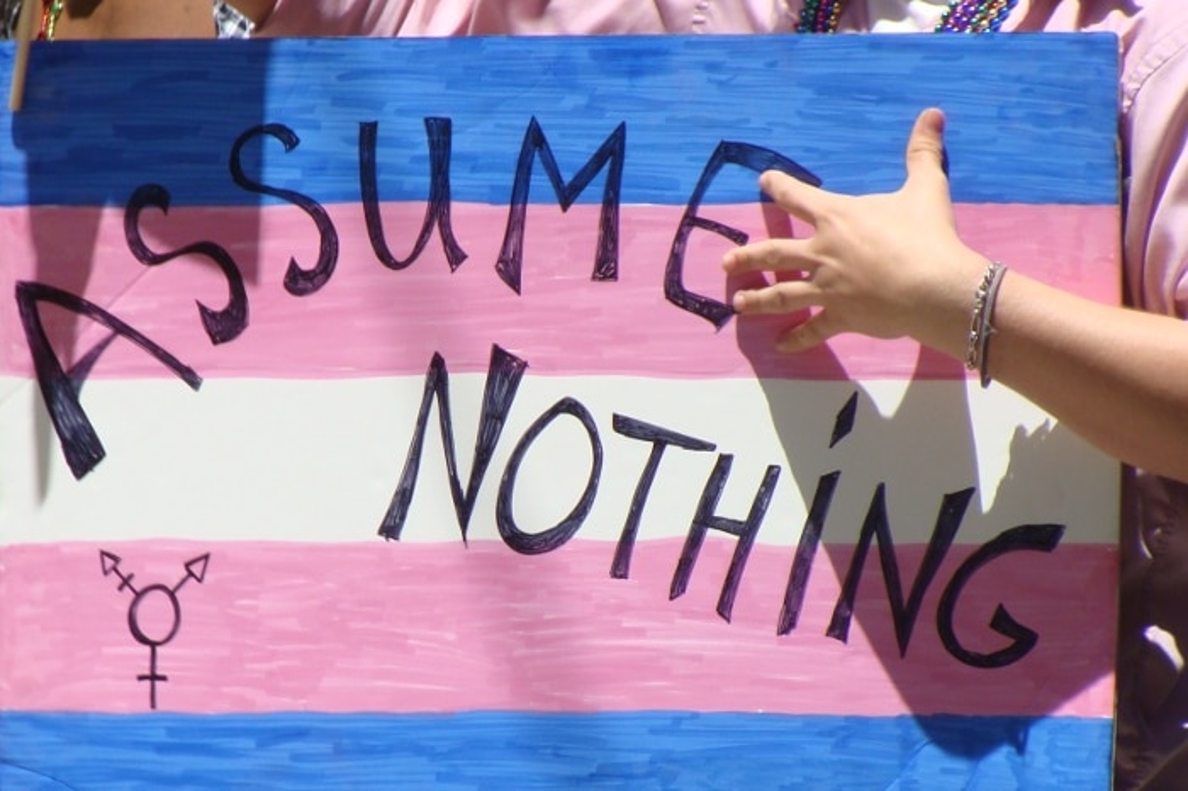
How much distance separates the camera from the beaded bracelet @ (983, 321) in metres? I'd estimate 1.22m.
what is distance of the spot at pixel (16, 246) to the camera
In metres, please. About 1.34m.
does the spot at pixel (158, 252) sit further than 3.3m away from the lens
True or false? False
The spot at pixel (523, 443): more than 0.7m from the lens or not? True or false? True
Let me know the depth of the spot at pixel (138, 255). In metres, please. It's about 1.34m away.
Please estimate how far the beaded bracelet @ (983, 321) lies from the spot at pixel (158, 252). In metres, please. The distance is about 0.46m.
